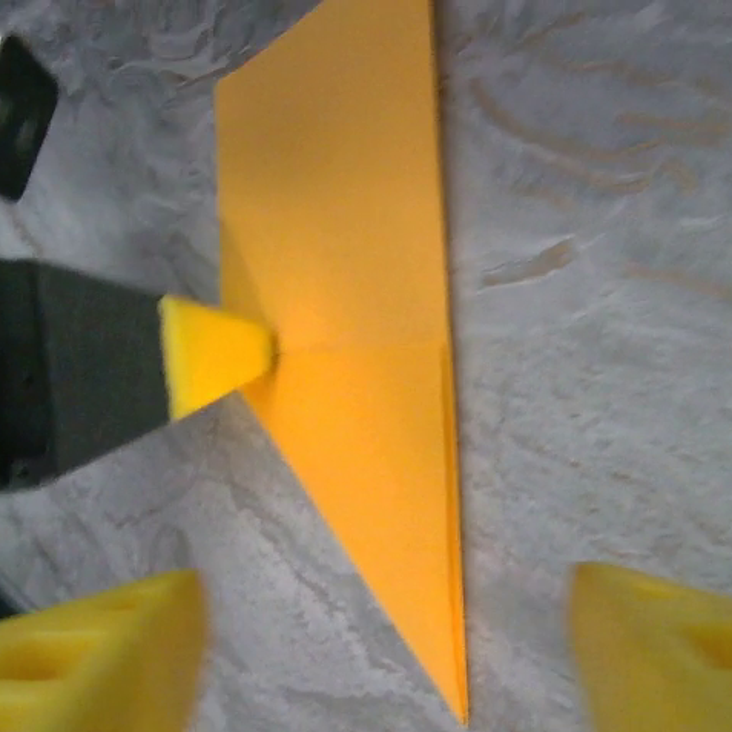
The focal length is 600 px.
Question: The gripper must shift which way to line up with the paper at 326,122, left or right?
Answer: left

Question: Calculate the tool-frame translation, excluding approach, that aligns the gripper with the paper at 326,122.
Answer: left 1.7 cm / up 6.2 cm

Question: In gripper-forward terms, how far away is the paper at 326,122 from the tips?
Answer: 12.6 cm

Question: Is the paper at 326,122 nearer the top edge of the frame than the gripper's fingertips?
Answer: yes

